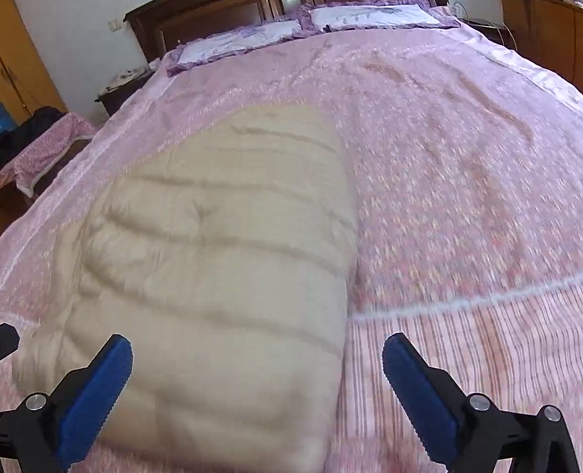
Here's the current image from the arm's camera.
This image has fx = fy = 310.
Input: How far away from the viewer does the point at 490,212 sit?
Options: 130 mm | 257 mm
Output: 257 mm
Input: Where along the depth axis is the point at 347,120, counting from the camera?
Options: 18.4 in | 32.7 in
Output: 18.4 in
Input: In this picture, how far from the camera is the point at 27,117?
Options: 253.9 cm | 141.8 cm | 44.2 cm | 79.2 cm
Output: 141.8 cm
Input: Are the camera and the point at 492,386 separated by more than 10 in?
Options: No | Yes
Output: No
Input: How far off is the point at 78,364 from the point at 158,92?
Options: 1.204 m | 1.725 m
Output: 1.204 m
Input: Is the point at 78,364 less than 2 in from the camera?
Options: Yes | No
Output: No
